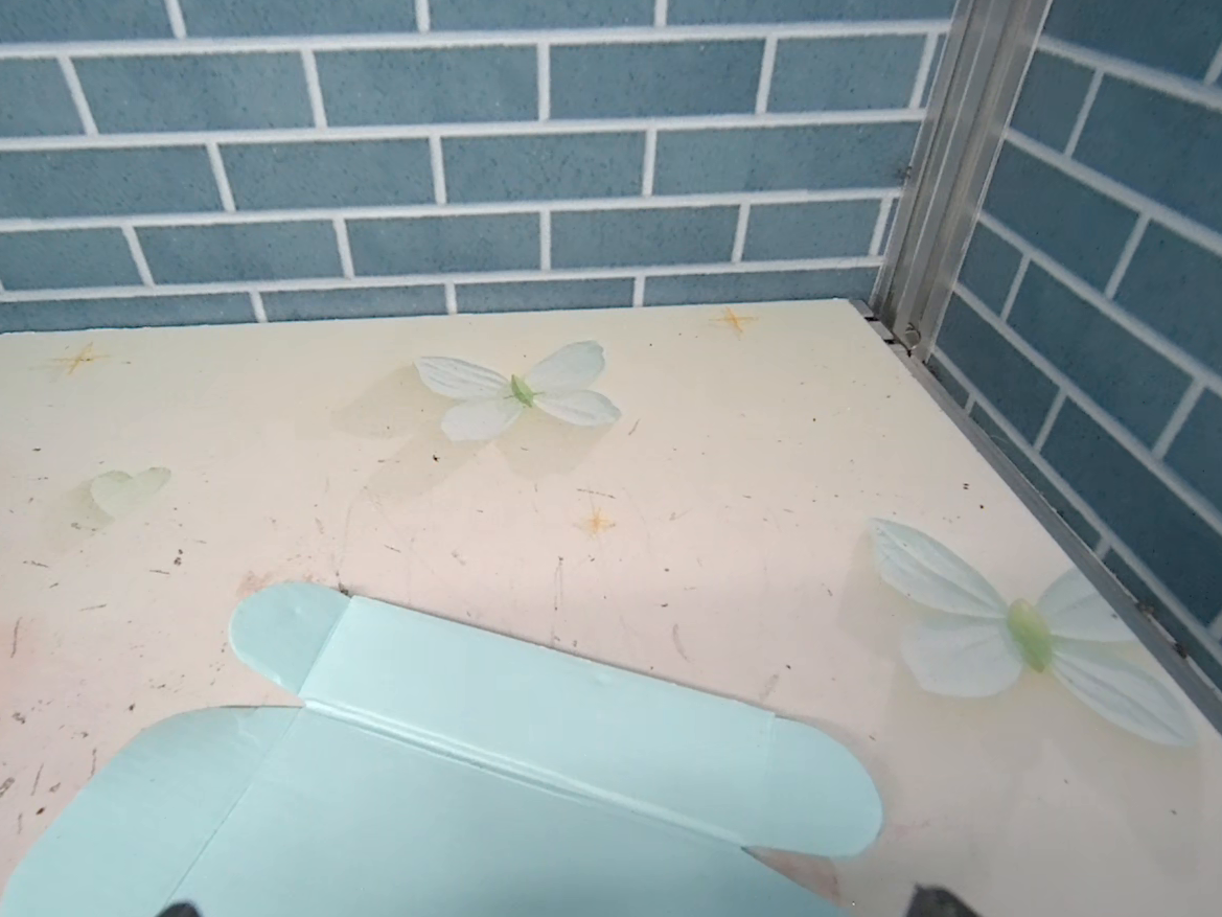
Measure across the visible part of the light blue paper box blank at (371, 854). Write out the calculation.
True span ≈ 22.6 cm
Edge pixels: (27, 854), (849, 854)
Apparent span = 849 - 27 = 822 px
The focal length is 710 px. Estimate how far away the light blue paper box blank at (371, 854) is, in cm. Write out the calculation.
Depth = focal length * true span / apparent span = 710 * 22.6 / 822 = 19.5 cm
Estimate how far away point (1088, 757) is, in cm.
21.6
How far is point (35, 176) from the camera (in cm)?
40.7
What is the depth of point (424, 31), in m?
0.377
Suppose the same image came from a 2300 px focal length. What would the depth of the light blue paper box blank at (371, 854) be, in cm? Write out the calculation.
Depth = focal length * true span / apparent span = 2300 * 22.6 / 822 = 63.2 cm
